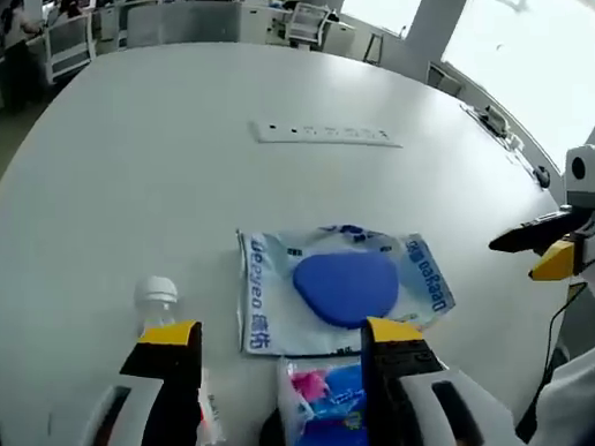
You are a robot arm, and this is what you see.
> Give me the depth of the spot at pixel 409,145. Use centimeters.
The spot at pixel 409,145 is at a depth of 44.9 cm.
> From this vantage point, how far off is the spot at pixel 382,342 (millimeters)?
The range from the camera to the spot at pixel 382,342 is 88 mm.
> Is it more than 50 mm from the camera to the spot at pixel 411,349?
Yes
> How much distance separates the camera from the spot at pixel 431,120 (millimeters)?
The distance between the lens and the spot at pixel 431,120 is 622 mm.
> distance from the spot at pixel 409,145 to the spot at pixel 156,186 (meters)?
Measured point to point, the spot at pixel 409,145 and the spot at pixel 156,186 are 0.461 m apart.
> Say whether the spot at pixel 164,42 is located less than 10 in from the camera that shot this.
No
